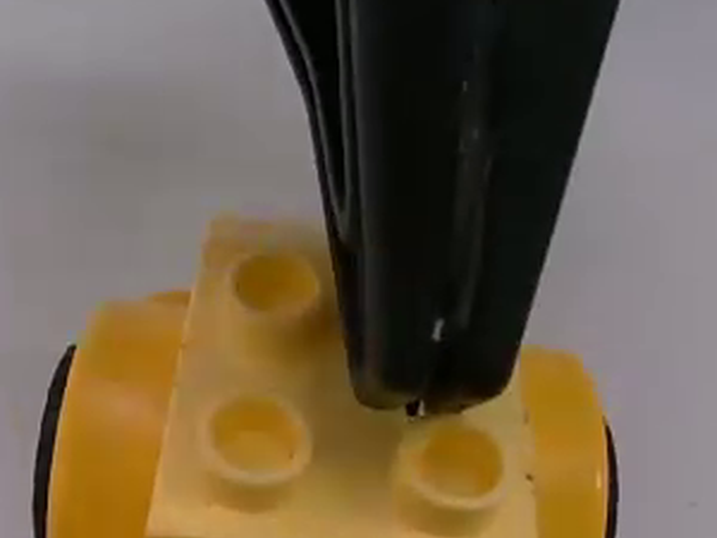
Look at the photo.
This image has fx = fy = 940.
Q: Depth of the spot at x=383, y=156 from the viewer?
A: Around 65 millimeters.
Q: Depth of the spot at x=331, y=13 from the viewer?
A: Around 92 millimeters.
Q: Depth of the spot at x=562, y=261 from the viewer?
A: Around 163 millimeters.
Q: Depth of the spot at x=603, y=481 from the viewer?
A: Around 95 millimeters.
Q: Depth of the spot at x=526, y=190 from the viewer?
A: Around 67 millimeters.
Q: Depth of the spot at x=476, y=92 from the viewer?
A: Around 64 millimeters.
